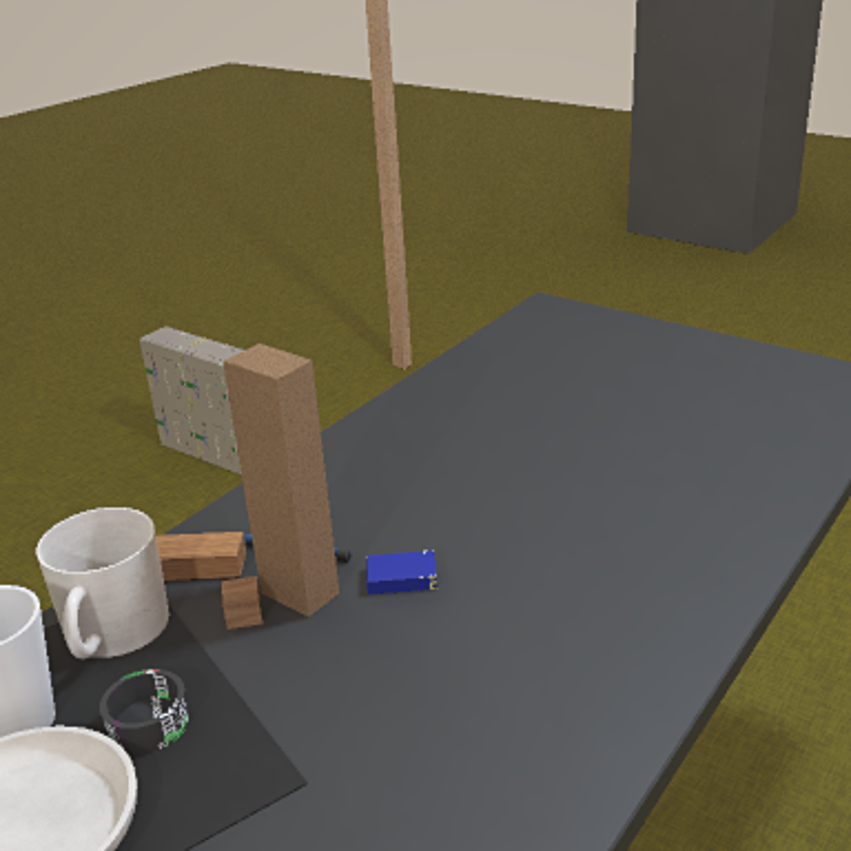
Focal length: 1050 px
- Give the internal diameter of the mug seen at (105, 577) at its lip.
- 8.5 cm
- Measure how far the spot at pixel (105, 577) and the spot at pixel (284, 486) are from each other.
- 15.0 cm
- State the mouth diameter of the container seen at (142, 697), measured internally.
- 5.0 cm
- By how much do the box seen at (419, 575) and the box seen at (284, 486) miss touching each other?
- 2.4 cm
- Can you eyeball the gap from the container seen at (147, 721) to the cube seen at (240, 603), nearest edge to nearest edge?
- 8.3 cm
